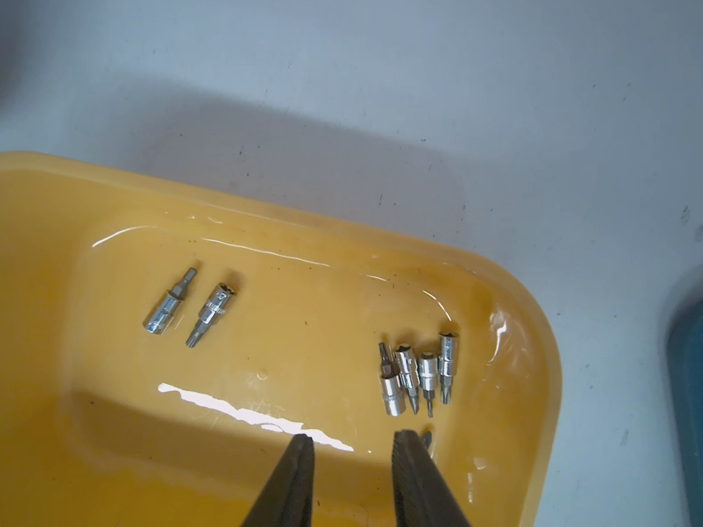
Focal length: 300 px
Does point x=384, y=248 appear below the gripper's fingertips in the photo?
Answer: no
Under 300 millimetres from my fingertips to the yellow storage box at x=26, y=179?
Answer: yes
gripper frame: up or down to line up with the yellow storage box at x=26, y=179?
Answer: up
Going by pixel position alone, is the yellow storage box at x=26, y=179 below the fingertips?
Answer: no
